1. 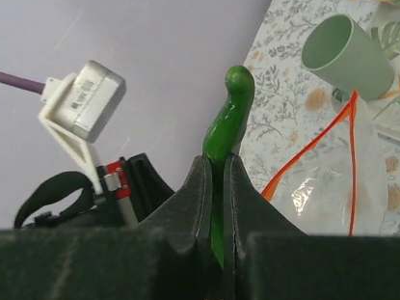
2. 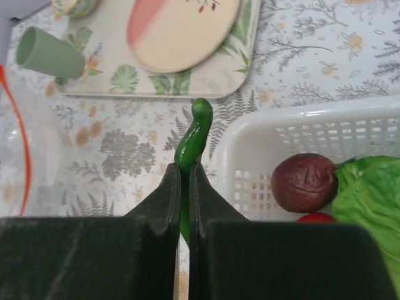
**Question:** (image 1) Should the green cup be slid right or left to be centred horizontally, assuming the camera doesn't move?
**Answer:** left

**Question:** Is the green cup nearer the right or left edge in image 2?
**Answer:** left

